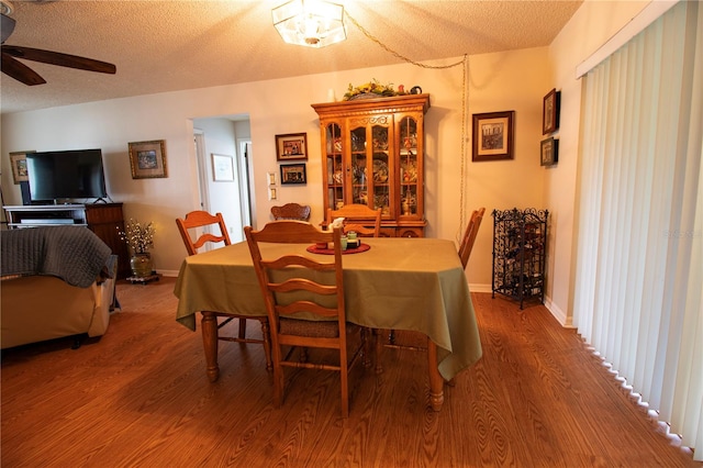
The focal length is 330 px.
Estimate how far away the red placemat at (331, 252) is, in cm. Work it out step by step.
Edge pixels: (306, 250), (370, 248)
Physical size ≈ 37.5 cm
Size in pixels = √((370 - 306)² + (250 - 248)²) = 64 px
Depth = focal length × physical size / size in pixels = 330 × 37.5 / 64 = 193.4 cm
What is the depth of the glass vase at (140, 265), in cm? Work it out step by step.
Edge pixels: (141, 253), (141, 278)
Physical size ≈ 31.2 cm
Size in pixels = 278 - 253 = 25 px
Depth = focal length × physical size / size in pixels = 330 × 31.2 / 25 = 411.8 cm
